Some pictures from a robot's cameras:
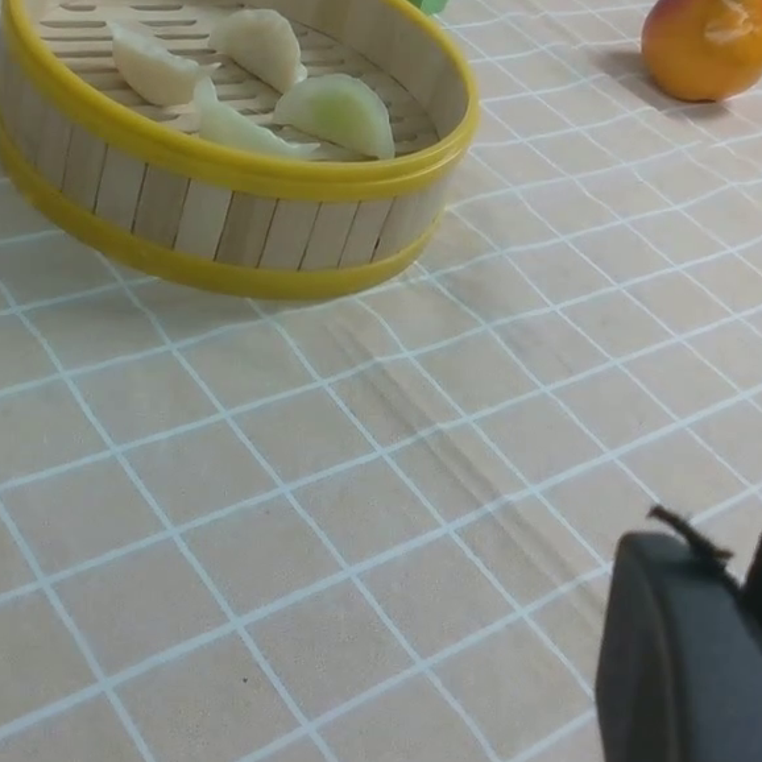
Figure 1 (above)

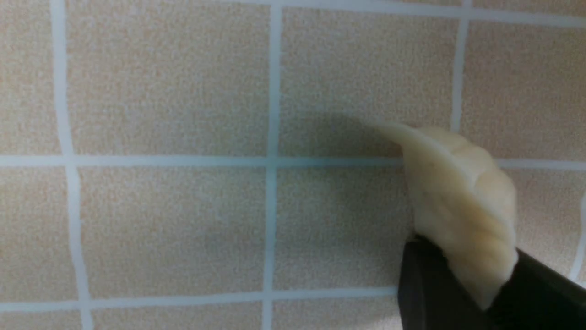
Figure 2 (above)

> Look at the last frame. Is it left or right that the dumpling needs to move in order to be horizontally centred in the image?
left
